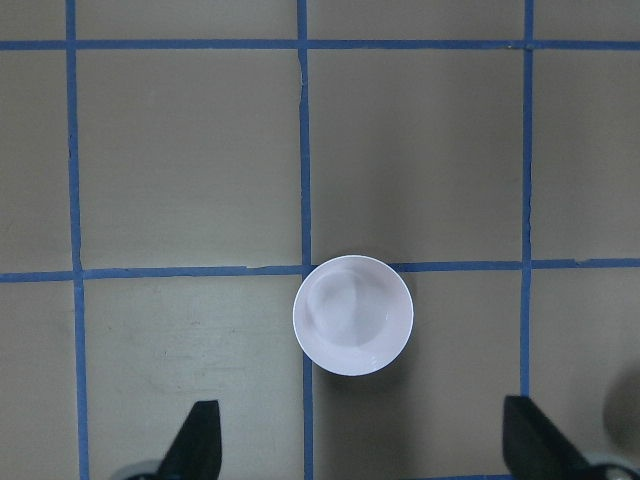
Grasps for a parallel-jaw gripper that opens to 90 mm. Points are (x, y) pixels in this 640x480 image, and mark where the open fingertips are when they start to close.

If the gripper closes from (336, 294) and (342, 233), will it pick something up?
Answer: Yes

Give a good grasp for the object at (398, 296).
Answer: [[370, 298], [408, 277]]

